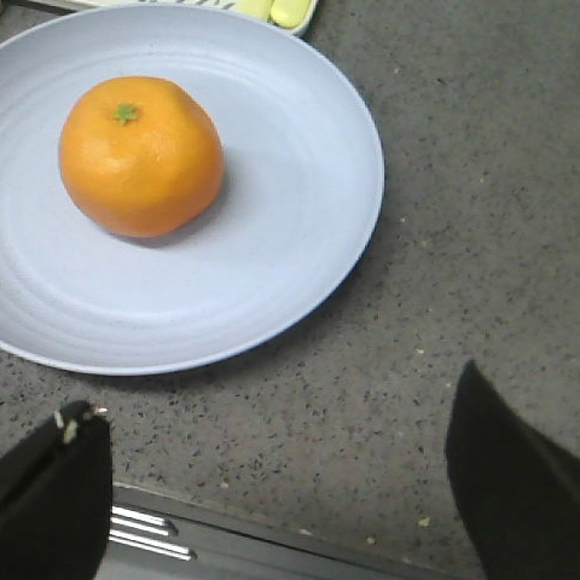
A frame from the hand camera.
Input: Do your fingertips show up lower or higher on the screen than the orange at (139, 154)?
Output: Lower
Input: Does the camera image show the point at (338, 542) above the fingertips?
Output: No
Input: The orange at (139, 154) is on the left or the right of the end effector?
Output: Left
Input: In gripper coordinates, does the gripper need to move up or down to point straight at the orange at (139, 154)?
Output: Up
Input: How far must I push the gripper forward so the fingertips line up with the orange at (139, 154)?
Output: 15.5 centimeters
